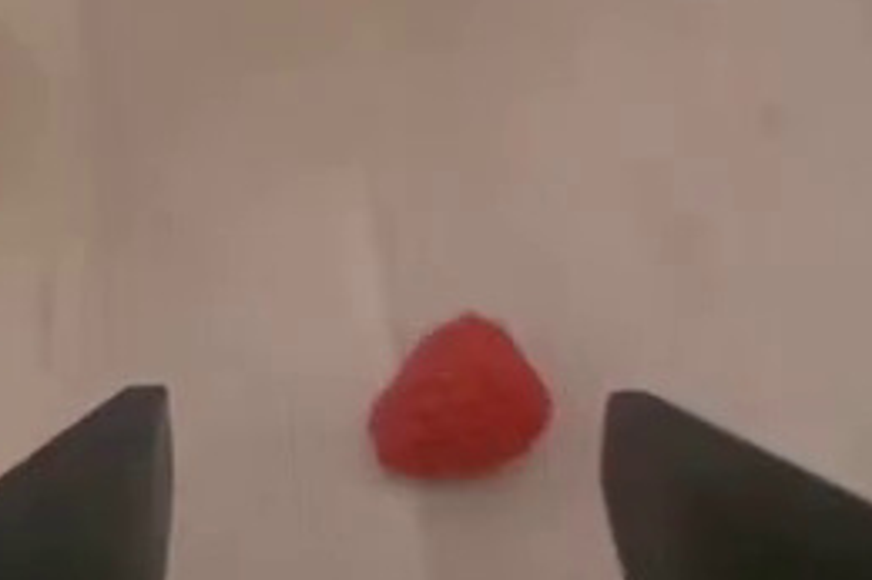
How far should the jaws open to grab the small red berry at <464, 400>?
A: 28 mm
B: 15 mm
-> A
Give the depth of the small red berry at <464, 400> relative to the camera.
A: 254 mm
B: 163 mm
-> B
